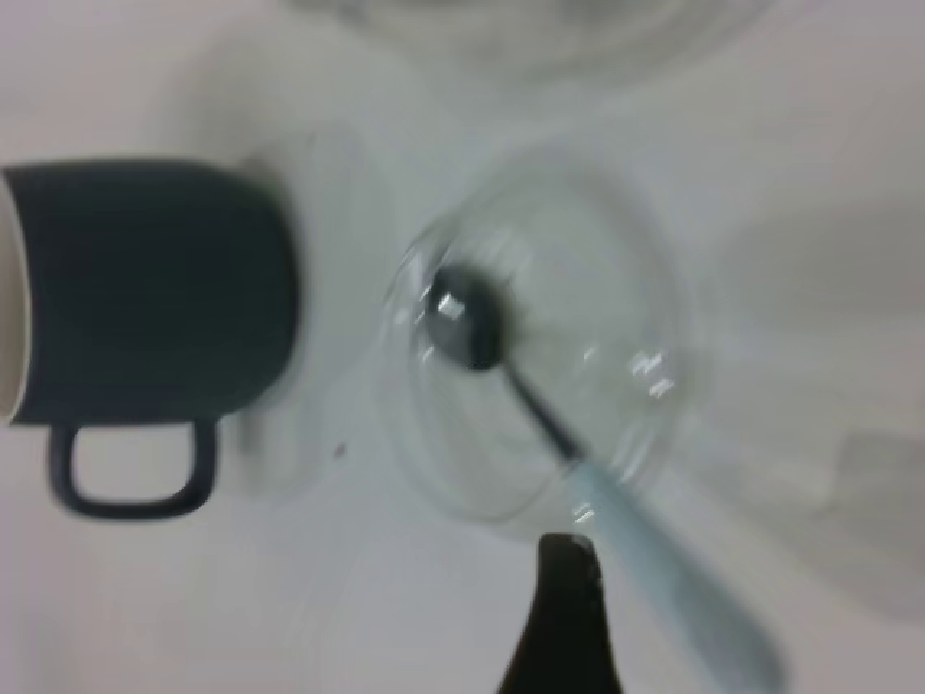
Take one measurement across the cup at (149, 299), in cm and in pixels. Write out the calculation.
Physical size ≈ 12.3 cm
Opposite edges: (149, 161), (149, 519)
Size in the image = 519 - 161 = 358 px
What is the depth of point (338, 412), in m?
0.29
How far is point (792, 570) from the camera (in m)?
0.17
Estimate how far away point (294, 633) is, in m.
0.32
